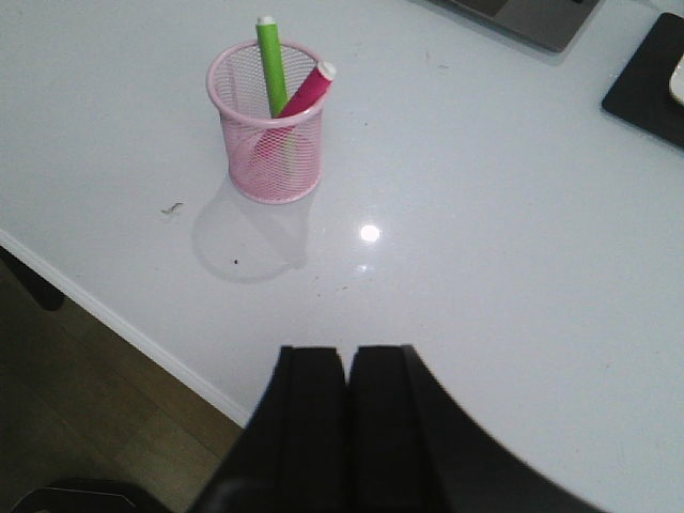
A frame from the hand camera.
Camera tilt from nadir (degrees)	29
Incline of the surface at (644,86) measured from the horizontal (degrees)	1
